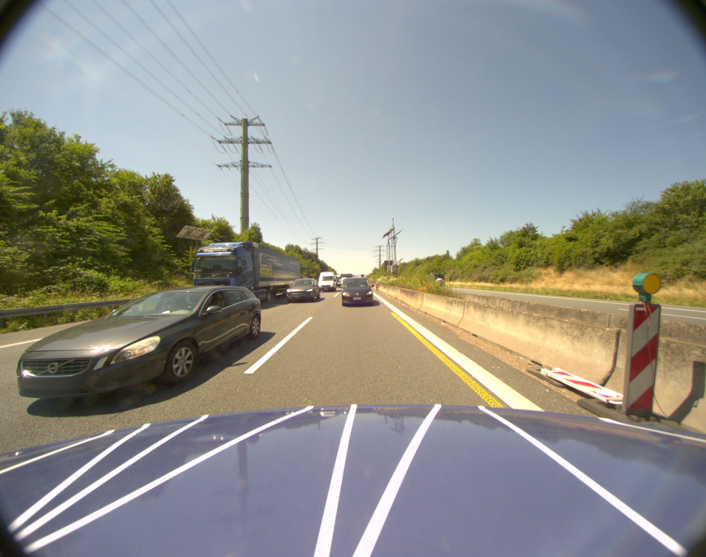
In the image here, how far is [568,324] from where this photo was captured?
221 inches

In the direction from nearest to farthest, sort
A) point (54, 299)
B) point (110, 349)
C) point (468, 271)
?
point (110, 349)
point (54, 299)
point (468, 271)

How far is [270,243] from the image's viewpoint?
2682 inches

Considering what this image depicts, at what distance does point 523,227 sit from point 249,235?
53.8m

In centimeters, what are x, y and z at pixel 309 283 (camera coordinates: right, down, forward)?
(-333, 18, 1828)

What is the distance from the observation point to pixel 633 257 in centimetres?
2524

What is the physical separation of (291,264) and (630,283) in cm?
3191

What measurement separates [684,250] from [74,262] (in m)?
42.7

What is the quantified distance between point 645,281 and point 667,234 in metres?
5.36

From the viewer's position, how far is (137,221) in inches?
828

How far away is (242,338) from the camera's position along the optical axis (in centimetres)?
580

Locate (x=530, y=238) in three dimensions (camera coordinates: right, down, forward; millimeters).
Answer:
(28745, -6931, 40531)

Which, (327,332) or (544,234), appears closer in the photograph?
(327,332)

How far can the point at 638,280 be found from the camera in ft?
73.4

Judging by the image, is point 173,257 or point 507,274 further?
point 507,274

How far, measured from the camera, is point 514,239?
140ft

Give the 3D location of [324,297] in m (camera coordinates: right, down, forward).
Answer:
(-2.66, 1.46, 21.88)

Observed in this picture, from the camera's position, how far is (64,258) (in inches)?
583

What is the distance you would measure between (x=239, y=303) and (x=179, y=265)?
23158 millimetres

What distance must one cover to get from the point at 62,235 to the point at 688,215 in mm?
46464

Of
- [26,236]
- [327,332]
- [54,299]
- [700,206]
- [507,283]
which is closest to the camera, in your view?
[327,332]

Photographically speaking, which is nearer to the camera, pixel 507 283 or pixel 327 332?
pixel 327 332

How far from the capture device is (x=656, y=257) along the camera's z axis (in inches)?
859
